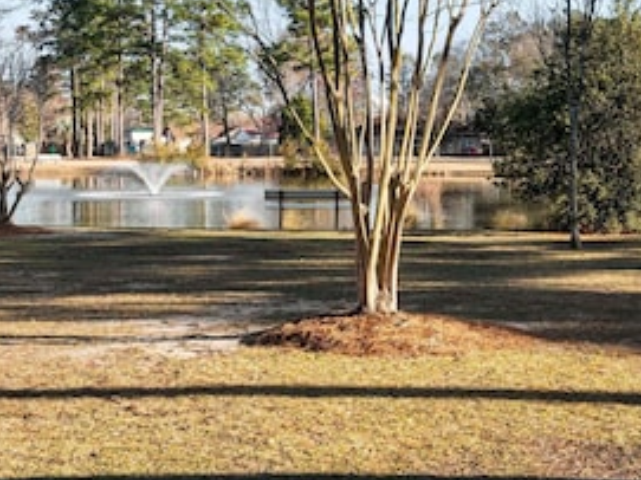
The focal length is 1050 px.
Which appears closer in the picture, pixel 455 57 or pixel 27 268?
pixel 27 268

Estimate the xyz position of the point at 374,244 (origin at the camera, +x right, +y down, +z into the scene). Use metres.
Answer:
(0.42, 0.03, 8.06)

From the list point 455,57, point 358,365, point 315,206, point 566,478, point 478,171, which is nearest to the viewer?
point 566,478

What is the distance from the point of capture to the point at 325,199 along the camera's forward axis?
3211cm

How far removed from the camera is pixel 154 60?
184 ft

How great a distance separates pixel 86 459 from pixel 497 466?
72.8 inches

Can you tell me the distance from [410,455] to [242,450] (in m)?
0.78

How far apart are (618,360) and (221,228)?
51.5 ft

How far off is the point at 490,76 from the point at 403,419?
55.1 meters

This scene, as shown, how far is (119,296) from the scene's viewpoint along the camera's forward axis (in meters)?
10.7

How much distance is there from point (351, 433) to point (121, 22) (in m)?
52.7

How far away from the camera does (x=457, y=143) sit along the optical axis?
243 ft

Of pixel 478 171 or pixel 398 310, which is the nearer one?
pixel 398 310

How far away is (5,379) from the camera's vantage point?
6646 mm

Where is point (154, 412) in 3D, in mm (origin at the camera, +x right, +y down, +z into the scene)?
(-885, 920, 5767)

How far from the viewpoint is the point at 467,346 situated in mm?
7619

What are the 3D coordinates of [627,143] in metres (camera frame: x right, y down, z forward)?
(5.88, -1.85, 19.82)

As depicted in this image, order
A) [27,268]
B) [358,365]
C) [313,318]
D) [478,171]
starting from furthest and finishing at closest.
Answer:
[478,171], [27,268], [313,318], [358,365]

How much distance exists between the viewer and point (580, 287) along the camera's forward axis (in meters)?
11.4

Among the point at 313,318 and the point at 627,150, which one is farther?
the point at 627,150

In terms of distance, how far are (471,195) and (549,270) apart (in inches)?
846

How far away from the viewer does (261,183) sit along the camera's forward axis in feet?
142

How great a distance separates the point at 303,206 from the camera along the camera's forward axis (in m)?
29.8
